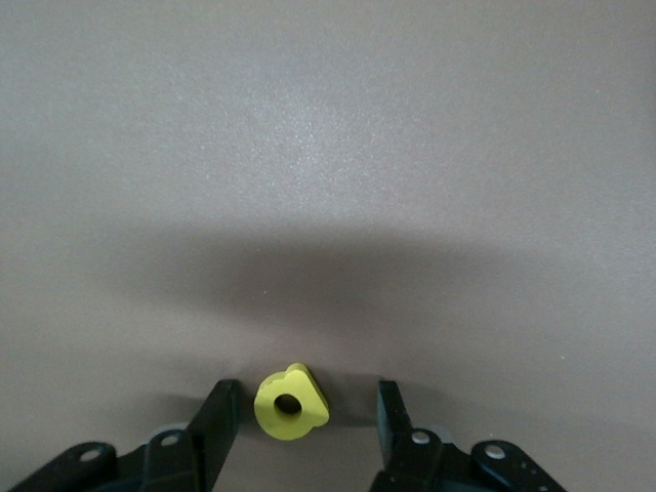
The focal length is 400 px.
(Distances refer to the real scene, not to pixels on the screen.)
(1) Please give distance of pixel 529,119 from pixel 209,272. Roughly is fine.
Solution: about 0.13 metres
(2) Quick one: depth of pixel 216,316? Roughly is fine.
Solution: about 0.15 metres
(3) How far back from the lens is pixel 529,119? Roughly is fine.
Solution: about 0.15 metres
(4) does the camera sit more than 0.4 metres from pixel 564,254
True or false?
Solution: false
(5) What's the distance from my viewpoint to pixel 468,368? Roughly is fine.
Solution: about 0.16 metres
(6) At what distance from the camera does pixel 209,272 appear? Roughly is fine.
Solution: about 0.15 metres
